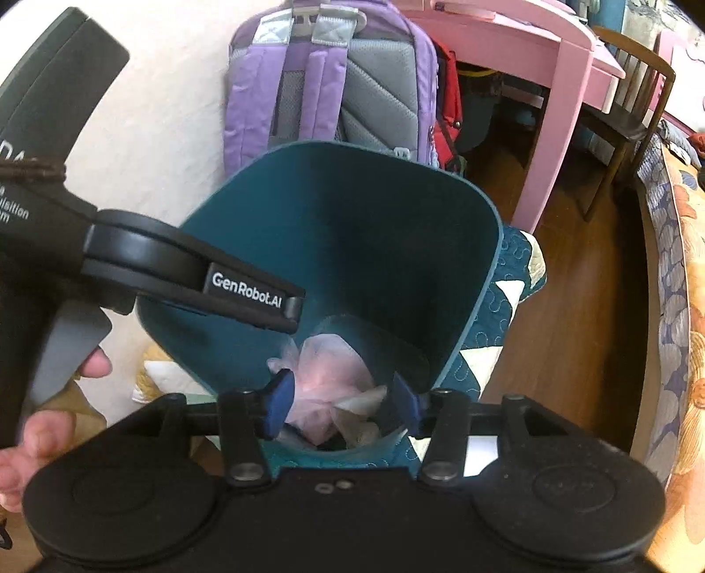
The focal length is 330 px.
In this picture, how far from the camera is the pink desk located at (x=551, y=66)?
[A] 1.48 m
[B] 0.35 m
[C] 3.04 m
[D] 0.72 m
Answer: B
Identify the one closer to the camera: point (x=291, y=43) or point (x=208, y=93).
[A] point (x=291, y=43)
[B] point (x=208, y=93)
Answer: A
Which object has the greater depth, point (x=318, y=68) or the quilted mat located at (x=498, y=335)?
[A] point (x=318, y=68)
[B] the quilted mat located at (x=498, y=335)
Answer: B
